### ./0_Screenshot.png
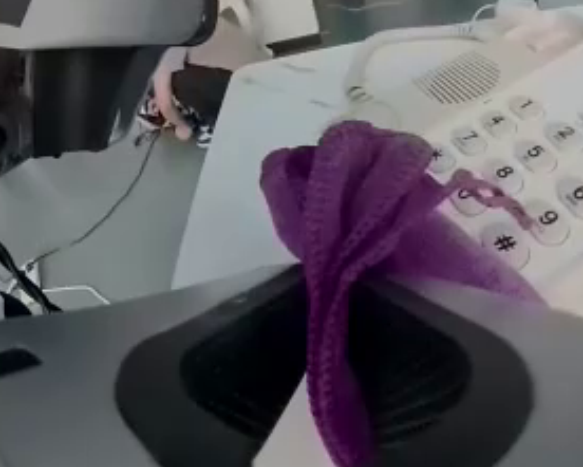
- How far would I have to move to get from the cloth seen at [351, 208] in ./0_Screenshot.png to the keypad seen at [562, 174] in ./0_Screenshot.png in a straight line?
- 96 mm
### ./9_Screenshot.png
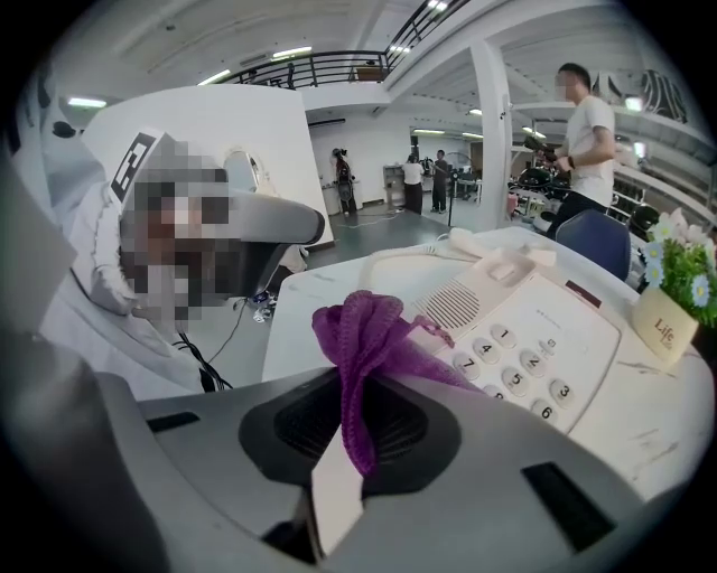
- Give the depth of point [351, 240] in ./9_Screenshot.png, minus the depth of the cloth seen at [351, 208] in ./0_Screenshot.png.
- 2636 mm
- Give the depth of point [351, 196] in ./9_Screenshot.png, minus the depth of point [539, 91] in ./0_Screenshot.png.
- 3663 mm
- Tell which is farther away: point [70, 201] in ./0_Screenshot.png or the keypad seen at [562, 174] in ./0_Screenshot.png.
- Point [70, 201] in ./0_Screenshot.png
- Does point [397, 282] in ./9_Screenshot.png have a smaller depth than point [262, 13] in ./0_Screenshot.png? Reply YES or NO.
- YES
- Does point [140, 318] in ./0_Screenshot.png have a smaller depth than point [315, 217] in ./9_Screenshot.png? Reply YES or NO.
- YES
